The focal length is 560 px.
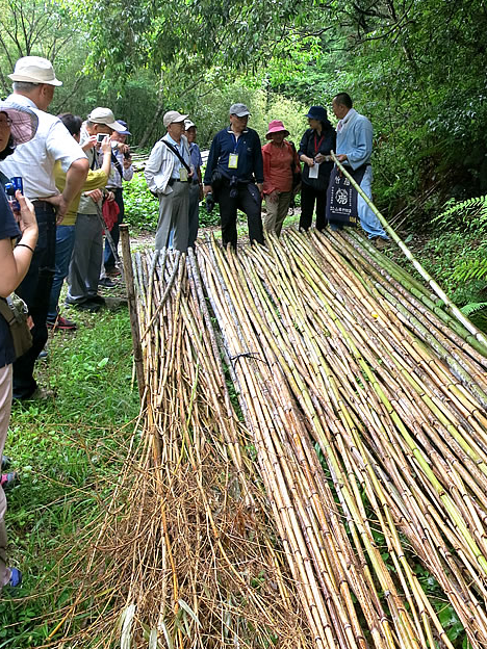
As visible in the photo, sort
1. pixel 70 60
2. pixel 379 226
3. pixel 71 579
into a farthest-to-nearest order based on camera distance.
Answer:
pixel 70 60
pixel 379 226
pixel 71 579

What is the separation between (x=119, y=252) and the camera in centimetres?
612

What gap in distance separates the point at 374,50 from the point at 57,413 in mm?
6210

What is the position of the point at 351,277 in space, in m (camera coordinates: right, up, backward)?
(0.73, 0.32, -3.79)

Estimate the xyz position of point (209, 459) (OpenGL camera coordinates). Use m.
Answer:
(-0.14, -0.56, -2.33)

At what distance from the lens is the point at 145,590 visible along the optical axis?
5.61 feet

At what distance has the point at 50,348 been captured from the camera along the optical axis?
3943 mm

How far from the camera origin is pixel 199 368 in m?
2.95

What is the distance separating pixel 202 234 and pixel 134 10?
3.60 meters

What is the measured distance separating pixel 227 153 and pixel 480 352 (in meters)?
3.02

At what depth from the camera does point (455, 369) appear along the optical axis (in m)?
2.60

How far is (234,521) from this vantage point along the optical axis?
1.96 m

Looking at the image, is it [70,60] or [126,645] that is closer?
[126,645]

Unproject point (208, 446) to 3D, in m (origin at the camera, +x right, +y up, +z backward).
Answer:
(-0.15, -0.52, -2.41)

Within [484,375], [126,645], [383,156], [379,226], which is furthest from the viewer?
[383,156]

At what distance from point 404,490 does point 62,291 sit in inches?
162

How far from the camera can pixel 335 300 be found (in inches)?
139

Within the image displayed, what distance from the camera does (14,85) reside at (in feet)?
9.60

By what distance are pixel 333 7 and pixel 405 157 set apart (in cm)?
224

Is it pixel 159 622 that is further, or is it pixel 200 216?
pixel 200 216

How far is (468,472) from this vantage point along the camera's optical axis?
6.84ft

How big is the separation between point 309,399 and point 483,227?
275cm

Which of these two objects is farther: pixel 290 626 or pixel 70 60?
pixel 70 60
